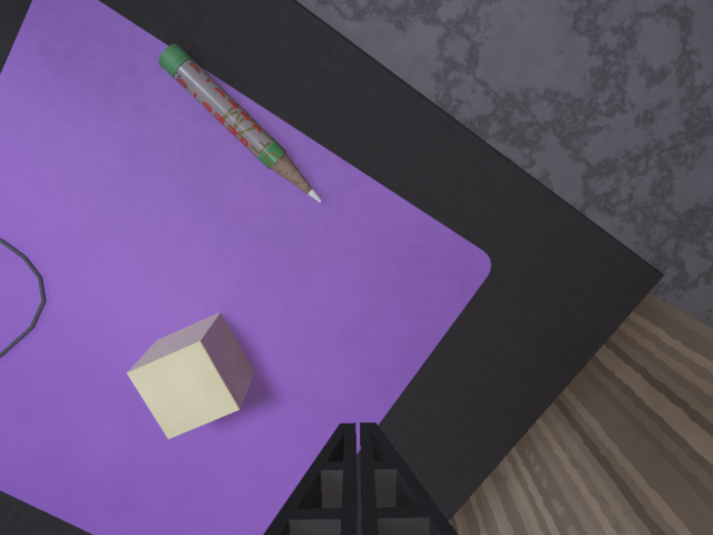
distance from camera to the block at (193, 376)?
Approx. 34.7cm.

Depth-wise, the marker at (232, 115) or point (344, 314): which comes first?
The marker at (232, 115).

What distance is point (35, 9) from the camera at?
Approx. 33.7cm.

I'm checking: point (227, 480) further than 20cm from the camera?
Yes.

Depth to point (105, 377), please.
Approx. 40.9cm.

